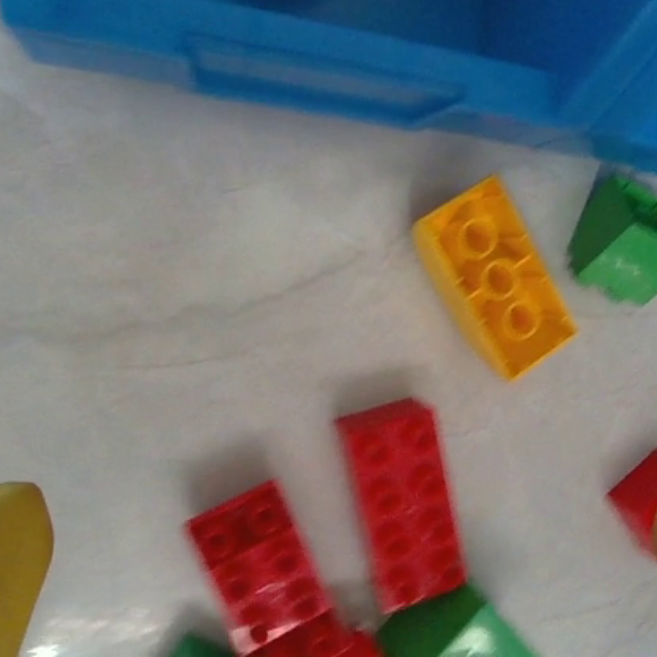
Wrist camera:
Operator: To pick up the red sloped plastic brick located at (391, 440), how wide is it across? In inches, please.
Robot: 1.2 in
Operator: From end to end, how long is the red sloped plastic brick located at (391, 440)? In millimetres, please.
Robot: 67 mm
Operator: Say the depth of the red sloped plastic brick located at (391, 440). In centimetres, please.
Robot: 20.4 cm
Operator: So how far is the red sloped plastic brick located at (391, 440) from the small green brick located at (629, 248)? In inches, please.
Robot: 4.2 in
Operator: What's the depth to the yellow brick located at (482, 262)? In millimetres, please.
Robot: 207 mm
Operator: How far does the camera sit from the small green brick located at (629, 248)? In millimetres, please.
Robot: 215 mm
